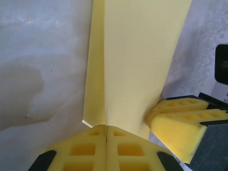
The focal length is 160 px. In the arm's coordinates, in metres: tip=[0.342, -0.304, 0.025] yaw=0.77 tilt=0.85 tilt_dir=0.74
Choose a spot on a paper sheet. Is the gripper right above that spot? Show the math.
Paper sheet: at (140, 48)
Spot straight below the gripper: (96, 126)
Gap right in the image ≈ 0.037 m
Gap up in the image ≈ 0.041 m
Image right, in the arm's axes = (cos(yaw), sin(yaw)) = (cos(0.77), sin(0.77)) = (0.718, 0.696)
Image up, in the arm's axes = (-sin(yaw), cos(yaw)) = (-0.696, 0.718)
Move = gap right · image right + gap up · image up = 0.037 · (0.718, 0.696) + 0.041 · (-0.696, 0.718) = (-0.002, 0.055) m
Goal = tip + move = (0.342, -0.304) + (-0.002, 0.055) = (0.340, -0.249) m
Distance to move = √((-0.002)² + 0.055²) = 0.055 m
Lined up (within 0.02 m)? 0.055 ≥ 0.02, so no
